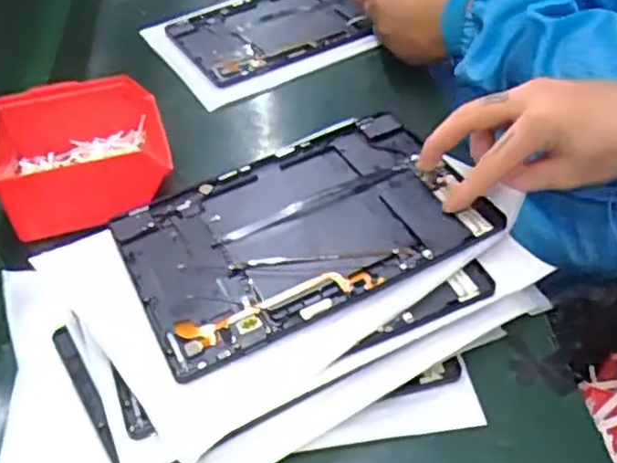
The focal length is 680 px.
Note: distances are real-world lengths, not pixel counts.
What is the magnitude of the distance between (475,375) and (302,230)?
0.488 ft

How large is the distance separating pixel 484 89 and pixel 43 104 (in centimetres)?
37.2

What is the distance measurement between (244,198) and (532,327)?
0.217 m

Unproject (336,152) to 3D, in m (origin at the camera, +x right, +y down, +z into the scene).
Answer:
(0.022, -0.061, 0.526)

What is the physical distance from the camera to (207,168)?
600mm

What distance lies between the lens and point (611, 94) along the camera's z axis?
432mm

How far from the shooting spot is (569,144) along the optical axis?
1.396 feet

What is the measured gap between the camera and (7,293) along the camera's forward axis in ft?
1.489

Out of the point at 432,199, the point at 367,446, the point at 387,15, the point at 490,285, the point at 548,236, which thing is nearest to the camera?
the point at 367,446

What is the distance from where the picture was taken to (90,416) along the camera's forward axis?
0.402 m

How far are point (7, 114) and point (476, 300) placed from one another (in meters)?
0.410

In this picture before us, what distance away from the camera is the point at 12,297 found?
1.487 feet

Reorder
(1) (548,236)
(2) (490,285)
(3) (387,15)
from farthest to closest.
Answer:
(1) (548,236)
(3) (387,15)
(2) (490,285)

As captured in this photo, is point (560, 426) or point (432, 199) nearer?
point (560, 426)

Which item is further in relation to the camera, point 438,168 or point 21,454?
point 438,168

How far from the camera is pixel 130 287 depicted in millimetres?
448

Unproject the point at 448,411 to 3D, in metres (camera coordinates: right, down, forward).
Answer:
(0.082, 0.105, 0.398)

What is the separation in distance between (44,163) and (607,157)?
455 mm

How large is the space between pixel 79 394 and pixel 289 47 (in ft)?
1.466

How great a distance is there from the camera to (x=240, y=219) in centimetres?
47.9

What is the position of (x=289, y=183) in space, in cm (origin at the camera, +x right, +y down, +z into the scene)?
(-1.4, -3.6, 50.2)

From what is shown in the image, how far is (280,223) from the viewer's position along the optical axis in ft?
1.560

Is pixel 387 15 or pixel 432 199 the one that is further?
pixel 387 15
